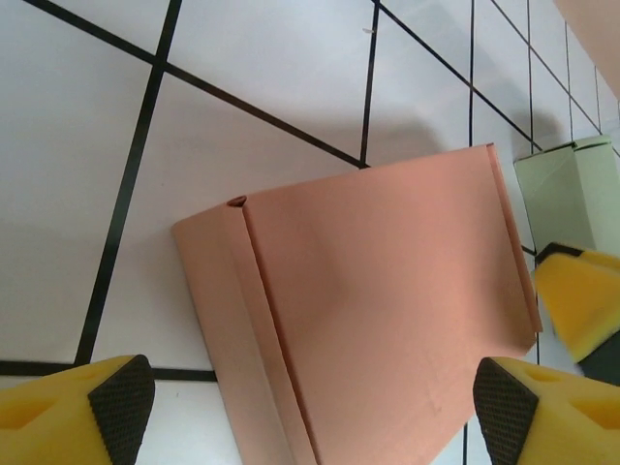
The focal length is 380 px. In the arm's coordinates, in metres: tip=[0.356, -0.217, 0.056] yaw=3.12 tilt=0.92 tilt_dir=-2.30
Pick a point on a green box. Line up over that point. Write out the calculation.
Green box: pixel (568, 193)
Where the gripper would land: (297, 370)
Offset right in the picture ≈ 0.254 m
Offset up in the picture ≈ 0.098 m
Picture right, in the arm's axes = (cos(yaw), sin(yaw)) = (cos(3.12), sin(3.12)) = (-1.000, 0.022)
Picture up, in the arm's axes = (-sin(yaw), cos(yaw)) = (-0.022, -1.000)
Move = offset right · picture right + offset up · picture up = 0.254 · (-1.000, 0.022) + 0.098 · (-0.022, -1.000) = (-0.256, -0.092) m
New position = tip + move = (0.356, -0.217) + (-0.256, -0.092) = (0.100, -0.309) m
Distance to move = √((-0.256)² + (-0.092)²) = 0.272 m
Already lined up (within 0.02 m)? 0.272 ≥ 0.02, so no
